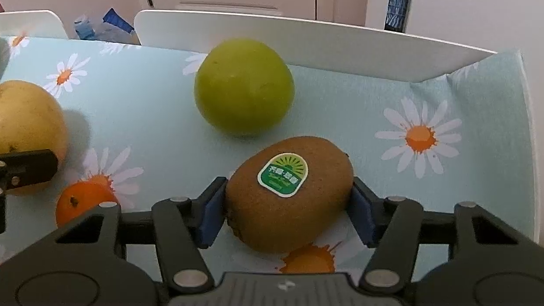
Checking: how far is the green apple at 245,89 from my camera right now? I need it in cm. 16.4cm
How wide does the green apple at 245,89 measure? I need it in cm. 5.3cm
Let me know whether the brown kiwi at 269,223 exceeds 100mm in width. nope
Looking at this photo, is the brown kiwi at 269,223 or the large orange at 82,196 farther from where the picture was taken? the large orange
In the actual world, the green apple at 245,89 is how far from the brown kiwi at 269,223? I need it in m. 0.073m
